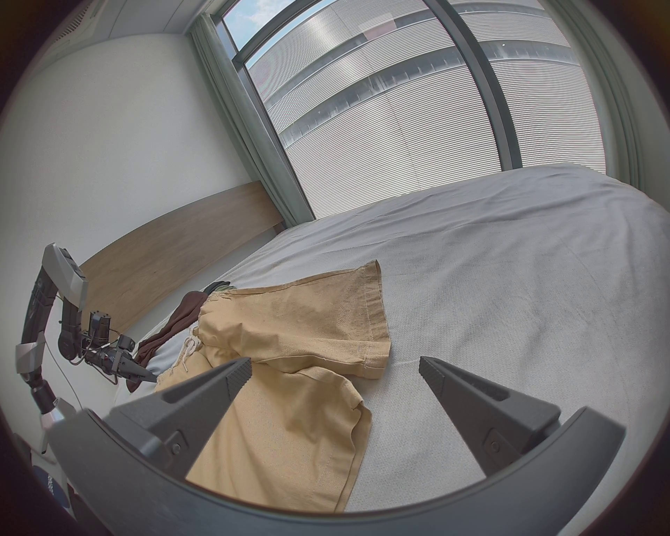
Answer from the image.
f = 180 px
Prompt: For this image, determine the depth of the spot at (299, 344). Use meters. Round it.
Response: 0.18 meters

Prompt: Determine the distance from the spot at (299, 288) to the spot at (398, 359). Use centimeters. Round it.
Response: 27 centimeters

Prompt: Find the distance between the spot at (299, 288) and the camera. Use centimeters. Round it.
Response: 39 centimeters

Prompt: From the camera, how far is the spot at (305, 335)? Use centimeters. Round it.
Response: 25 centimeters

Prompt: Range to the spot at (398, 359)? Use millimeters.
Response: 164 millimeters

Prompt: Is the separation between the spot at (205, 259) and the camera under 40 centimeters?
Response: no

